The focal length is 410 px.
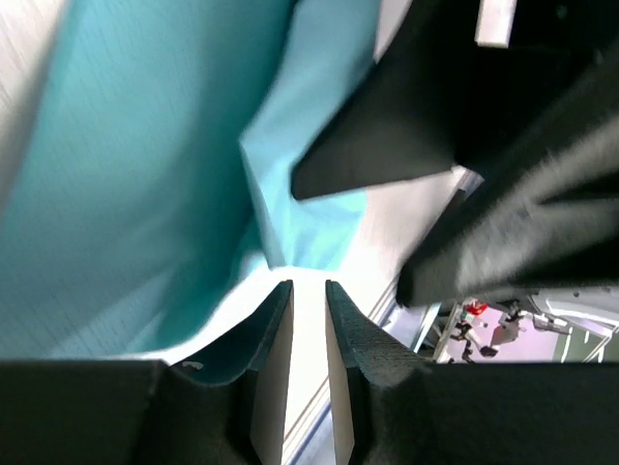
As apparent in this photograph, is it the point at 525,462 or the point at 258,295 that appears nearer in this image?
the point at 525,462

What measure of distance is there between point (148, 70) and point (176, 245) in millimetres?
51

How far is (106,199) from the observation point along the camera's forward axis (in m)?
0.096

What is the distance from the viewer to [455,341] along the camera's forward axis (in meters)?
3.271

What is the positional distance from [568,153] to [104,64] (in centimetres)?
9.7

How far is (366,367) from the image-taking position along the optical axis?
72 millimetres

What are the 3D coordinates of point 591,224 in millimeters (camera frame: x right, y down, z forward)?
(67, -2, 95)

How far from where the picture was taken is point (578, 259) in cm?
10.0

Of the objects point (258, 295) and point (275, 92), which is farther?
point (258, 295)

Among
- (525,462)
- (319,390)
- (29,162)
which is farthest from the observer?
(319,390)

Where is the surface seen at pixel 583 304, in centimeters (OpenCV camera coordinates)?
(28.8, 7.6, 42.0)

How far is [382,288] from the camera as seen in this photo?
422 mm

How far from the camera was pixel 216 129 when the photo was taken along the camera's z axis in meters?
0.119

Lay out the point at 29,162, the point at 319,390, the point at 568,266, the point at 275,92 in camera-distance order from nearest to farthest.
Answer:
the point at 29,162, the point at 568,266, the point at 275,92, the point at 319,390

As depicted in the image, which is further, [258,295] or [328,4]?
[258,295]

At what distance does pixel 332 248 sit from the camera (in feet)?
0.613

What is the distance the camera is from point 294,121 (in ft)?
0.445

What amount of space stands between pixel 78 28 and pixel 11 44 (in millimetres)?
12

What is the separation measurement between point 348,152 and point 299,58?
36 millimetres

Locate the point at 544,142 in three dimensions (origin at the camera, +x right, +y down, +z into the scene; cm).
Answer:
(5.0, -1.9, 8.5)

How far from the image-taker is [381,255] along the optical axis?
36.1 cm
